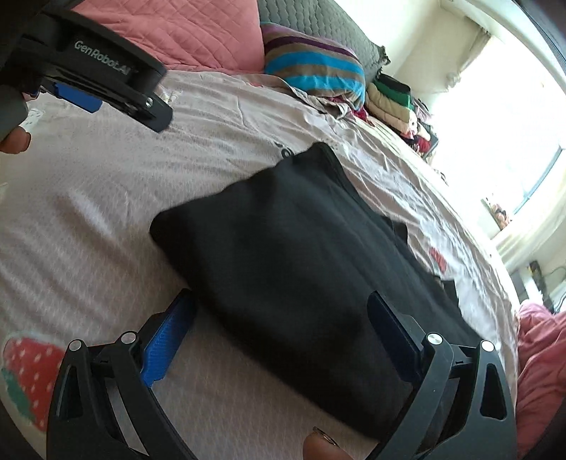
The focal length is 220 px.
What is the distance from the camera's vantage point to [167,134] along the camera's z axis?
7.46 inches

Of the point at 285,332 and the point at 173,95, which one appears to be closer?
the point at 285,332

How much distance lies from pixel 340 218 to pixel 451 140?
283.0cm

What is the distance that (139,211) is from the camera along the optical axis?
0.123m

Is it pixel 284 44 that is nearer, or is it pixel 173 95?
pixel 173 95

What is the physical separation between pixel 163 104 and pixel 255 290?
12.0 cm

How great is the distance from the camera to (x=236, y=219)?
12.7 centimetres

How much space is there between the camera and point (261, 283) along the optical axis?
0.108m

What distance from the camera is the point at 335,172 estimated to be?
22.9 cm

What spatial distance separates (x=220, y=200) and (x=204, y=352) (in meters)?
0.089

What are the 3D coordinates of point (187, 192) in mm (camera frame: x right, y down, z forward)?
(-73, -29, 156)

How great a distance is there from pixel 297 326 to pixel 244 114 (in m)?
0.323

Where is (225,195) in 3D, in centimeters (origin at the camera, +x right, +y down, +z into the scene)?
(-3.8, -2.3, 13.9)

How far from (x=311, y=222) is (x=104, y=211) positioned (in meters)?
0.144

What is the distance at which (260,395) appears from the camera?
8.8cm

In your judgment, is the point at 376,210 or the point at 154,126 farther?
the point at 376,210

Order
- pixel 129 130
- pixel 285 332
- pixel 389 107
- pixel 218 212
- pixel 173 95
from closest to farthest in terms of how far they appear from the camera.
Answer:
pixel 285 332 < pixel 218 212 < pixel 129 130 < pixel 173 95 < pixel 389 107

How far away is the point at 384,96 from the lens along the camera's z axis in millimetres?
1435

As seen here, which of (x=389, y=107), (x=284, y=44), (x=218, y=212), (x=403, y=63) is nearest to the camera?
(x=218, y=212)

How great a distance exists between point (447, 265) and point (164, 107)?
474 mm

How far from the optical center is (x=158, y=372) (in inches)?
2.41

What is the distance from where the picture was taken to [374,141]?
0.587 metres

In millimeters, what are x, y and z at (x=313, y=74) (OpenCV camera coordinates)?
(101, -508, 575)
